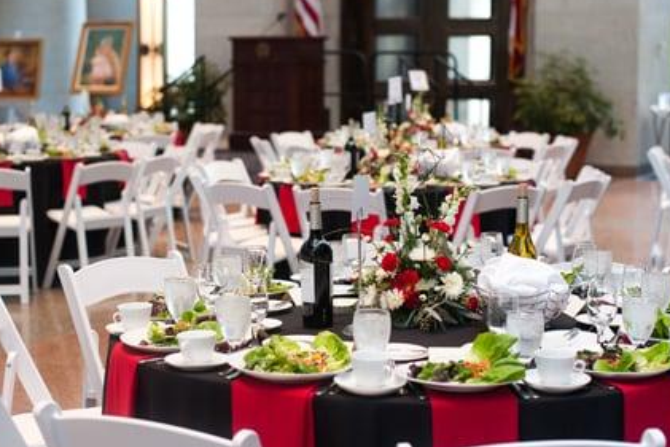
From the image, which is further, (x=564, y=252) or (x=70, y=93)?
(x=70, y=93)

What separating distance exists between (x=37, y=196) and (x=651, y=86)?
10.3 m

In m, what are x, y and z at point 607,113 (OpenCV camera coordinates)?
(3.26, -1.31, 17.07)

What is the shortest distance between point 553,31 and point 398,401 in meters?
14.9

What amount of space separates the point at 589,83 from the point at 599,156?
113 centimetres

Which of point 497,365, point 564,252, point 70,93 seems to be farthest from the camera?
point 70,93

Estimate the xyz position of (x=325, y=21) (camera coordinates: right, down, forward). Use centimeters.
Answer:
(-13, -268, 1885)

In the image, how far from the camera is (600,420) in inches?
129

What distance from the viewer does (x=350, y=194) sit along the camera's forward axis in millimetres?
7215

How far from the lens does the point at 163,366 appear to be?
11.7 feet

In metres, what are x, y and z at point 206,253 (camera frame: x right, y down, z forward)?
(-0.75, 0.18, 8.30)

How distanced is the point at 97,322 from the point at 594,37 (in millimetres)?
10795

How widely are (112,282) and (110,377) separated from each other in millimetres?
803

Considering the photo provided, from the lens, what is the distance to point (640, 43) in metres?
17.3

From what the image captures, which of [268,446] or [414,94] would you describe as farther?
[414,94]

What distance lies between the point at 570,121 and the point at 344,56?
3.68 m

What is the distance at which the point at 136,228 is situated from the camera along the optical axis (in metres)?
11.4

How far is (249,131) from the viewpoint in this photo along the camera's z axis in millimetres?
17068

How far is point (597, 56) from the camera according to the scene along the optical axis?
17487mm

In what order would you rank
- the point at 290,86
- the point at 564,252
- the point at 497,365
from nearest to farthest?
the point at 497,365 < the point at 564,252 < the point at 290,86

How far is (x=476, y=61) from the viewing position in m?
18.5

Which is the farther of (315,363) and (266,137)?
(266,137)

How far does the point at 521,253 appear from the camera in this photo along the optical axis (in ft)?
14.0
